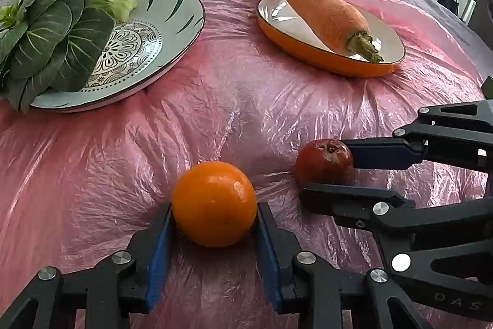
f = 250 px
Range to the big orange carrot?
18.2 cm.

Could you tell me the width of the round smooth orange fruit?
3.7 cm.

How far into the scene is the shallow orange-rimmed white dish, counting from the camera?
22.5 cm.

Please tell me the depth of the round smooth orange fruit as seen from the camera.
9.8 cm.

